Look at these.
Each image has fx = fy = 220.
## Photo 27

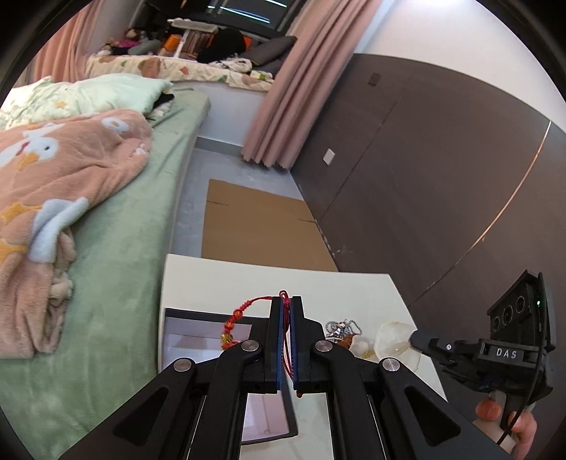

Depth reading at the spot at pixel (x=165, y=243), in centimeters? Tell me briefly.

About 31.2 centimeters from the camera.

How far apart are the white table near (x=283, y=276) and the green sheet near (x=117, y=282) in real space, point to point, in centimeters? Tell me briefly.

Roughly 23.2 centimeters in a straight line.

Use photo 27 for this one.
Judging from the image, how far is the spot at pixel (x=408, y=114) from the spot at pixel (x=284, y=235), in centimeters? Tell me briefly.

Close to 88.8 centimeters.

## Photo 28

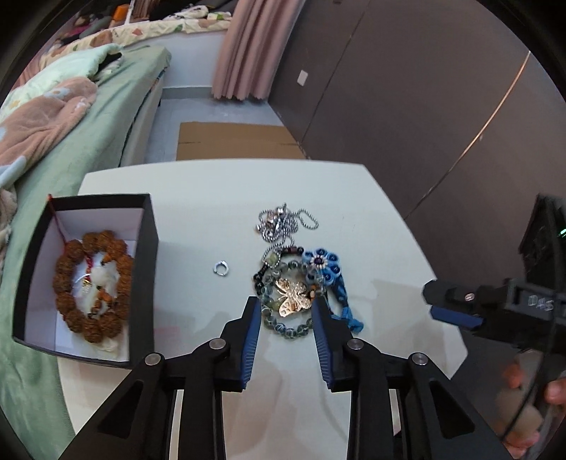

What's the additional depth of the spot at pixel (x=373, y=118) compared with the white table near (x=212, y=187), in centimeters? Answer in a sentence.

The spot at pixel (x=373, y=118) is farther by 44.8 centimeters.

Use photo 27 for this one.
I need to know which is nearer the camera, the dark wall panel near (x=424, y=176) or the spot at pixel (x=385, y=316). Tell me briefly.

The spot at pixel (x=385, y=316).

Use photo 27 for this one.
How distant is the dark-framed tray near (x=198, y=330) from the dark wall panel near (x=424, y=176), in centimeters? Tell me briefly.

About 89.4 centimeters apart.

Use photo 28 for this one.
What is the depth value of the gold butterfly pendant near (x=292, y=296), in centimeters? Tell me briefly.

Looks like 18.2 centimeters.

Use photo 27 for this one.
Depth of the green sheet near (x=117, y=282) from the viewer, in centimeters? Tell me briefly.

19.9 centimeters or so.

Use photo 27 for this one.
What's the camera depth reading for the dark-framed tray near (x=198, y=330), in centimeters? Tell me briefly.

Depth: 19.1 centimeters.

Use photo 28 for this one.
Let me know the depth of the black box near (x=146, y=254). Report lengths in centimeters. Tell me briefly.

Roughly 13.0 centimeters.

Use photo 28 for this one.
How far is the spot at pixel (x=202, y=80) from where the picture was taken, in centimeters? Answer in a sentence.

The depth is 115.2 centimeters.

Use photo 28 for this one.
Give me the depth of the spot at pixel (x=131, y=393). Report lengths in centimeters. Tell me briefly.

Depth: 4.6 centimeters.

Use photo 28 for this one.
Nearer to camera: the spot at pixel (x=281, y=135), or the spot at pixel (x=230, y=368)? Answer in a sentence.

The spot at pixel (x=230, y=368) sits closer.

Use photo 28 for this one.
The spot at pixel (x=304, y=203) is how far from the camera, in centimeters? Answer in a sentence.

That's 25.7 centimeters.

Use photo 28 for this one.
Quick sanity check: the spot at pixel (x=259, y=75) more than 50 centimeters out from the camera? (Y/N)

Y

